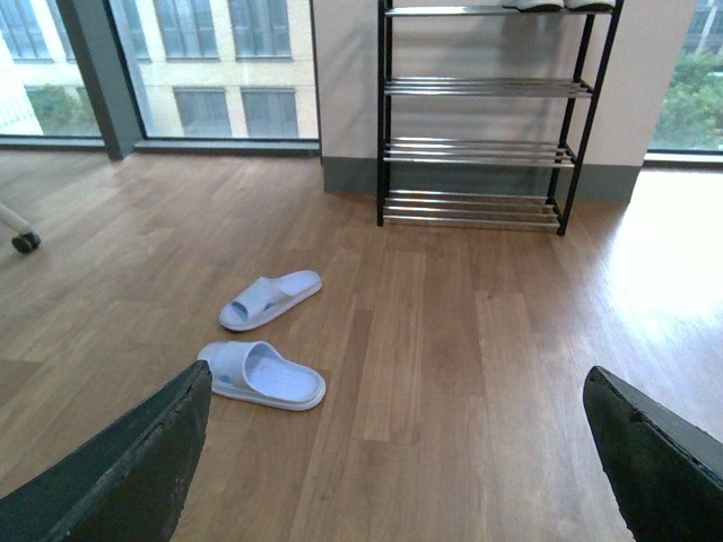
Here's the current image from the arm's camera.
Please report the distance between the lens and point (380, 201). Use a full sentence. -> From where the picture was taken, point (380, 201) is about 1.26 m away.
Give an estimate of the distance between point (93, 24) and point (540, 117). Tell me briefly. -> The estimated distance from point (540, 117) to point (93, 24) is 1.56 m.
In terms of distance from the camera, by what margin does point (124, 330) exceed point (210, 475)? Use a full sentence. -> The distance from the camera to point (124, 330) minus the distance to point (210, 475) comes out to 0.27 m.
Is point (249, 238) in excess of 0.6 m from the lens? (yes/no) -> yes
